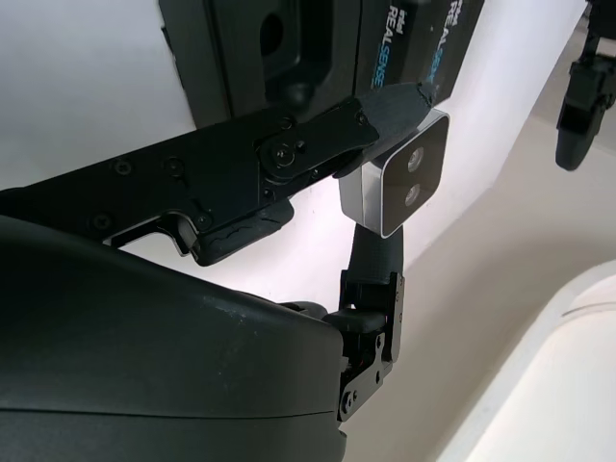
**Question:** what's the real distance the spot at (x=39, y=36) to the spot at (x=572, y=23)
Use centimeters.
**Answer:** 75.0 cm

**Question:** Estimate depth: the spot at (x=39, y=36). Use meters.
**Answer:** 0.134 m

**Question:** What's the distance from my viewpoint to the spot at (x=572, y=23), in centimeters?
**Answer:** 60.9 cm

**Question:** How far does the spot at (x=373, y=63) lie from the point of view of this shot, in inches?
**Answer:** 9.6 in

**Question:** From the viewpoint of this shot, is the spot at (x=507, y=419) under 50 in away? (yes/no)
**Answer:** yes

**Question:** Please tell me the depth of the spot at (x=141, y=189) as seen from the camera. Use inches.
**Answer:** 2.9 in

